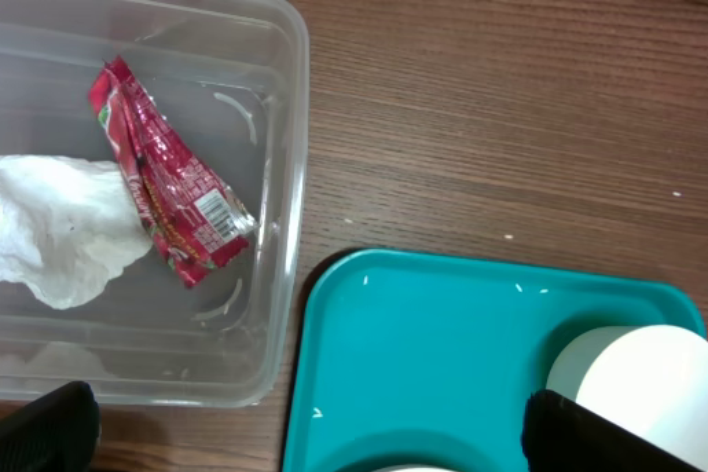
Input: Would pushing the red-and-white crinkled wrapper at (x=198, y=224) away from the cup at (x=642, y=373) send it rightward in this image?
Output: no
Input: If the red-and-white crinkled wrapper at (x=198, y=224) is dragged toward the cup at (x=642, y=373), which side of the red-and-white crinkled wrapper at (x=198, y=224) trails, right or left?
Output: left
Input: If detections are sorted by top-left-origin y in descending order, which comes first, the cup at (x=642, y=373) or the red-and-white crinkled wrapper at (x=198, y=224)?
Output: the cup
